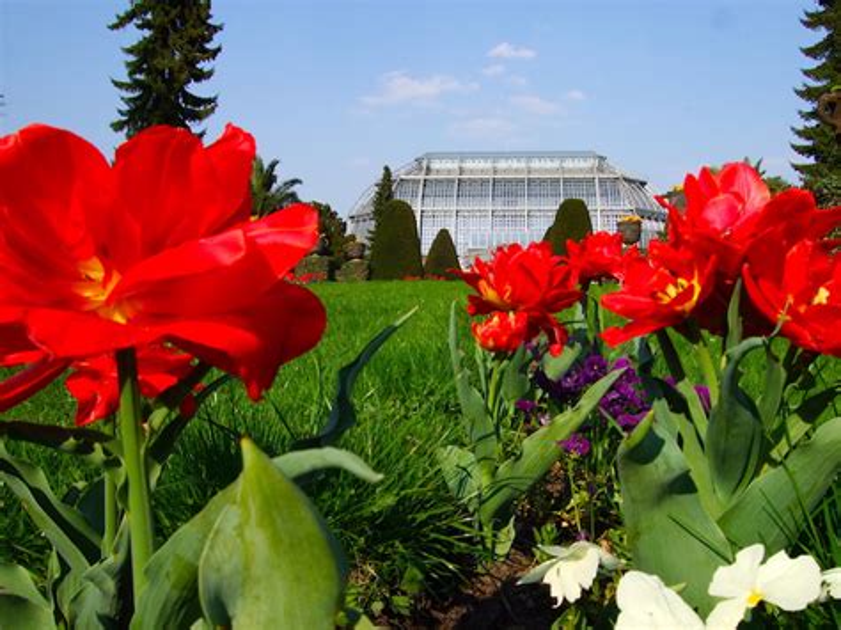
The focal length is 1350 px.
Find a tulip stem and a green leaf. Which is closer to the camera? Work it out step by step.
Tulip stem: pixel (135, 467), depth ≈ 57.9 cm
Green leaf: pixel (668, 515), depth ≈ 76.8 cm
Comparison: 57.9 < 76.8
Closer to the camera: tulip stem
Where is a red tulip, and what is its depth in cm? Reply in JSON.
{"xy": [105, 380], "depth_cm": 68.5}
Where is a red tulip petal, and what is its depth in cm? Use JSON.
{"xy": [220, 268], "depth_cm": 54.1}
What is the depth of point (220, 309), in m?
0.548
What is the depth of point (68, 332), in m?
0.533
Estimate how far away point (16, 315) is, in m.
0.549
